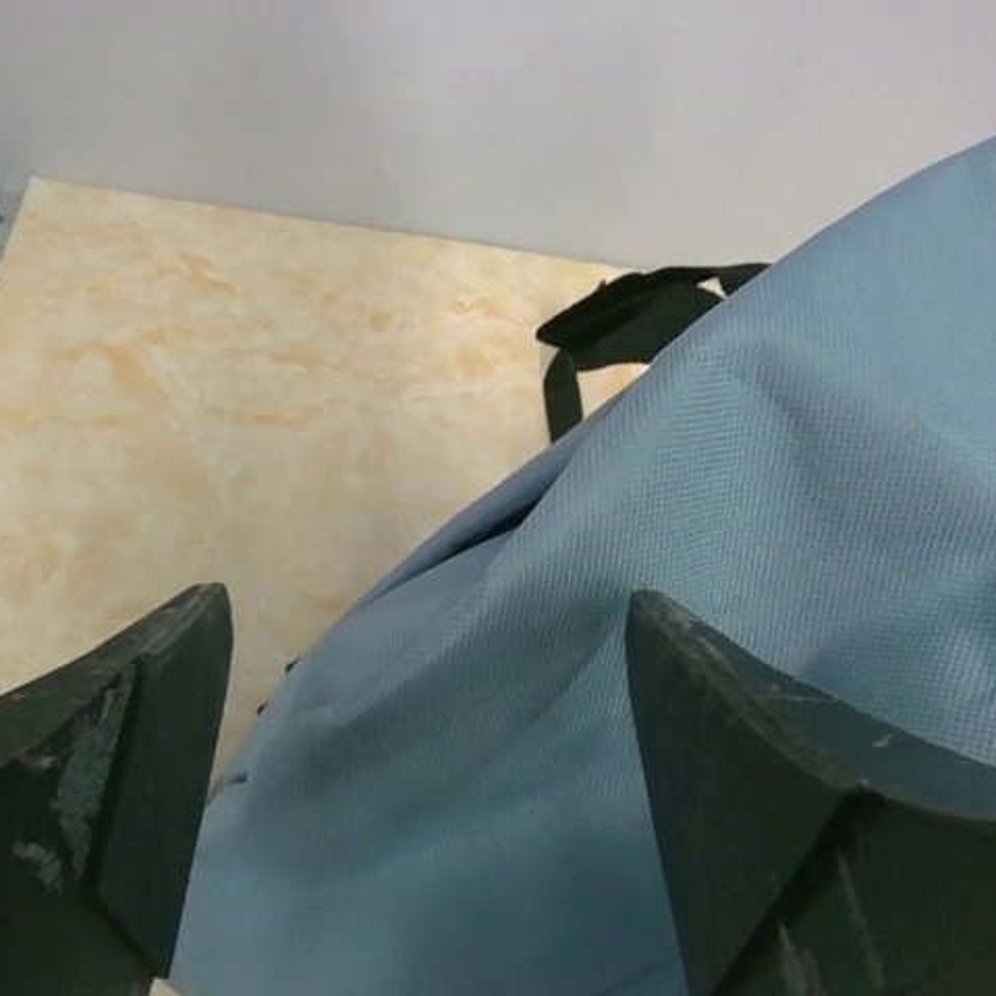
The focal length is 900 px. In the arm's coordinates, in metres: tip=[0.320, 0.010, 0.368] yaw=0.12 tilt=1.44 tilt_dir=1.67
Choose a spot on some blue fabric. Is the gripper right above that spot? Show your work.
Blue fabric: at (934, 467)
Where the gripper would land: (413, 634)
Error right in the image: about 0.081 m
Error up in the image: about 0.020 m
Image right, in the arm's axes = (cos(yaw), sin(yaw)) = (cos(0.12), sin(0.12)) = (0.993, 0.120)
Image up, in the arm's axes = (-sin(yaw), cos(yaw)) = (-0.120, 0.993)
Move = error right * image right + error up * image up = 0.081 * (0.993, 0.120) + 0.020 * (-0.120, 0.993) = (0.078, 0.030) m
New position = tip + move = (0.320, 0.010) + (0.078, 0.030) = (0.398, 0.040) m
Length of the move = sqrt(0.078^2 + 0.030^2) = 0.084 m
Lined up (within 0.02 m)? 0.084 >= 0.02, so no
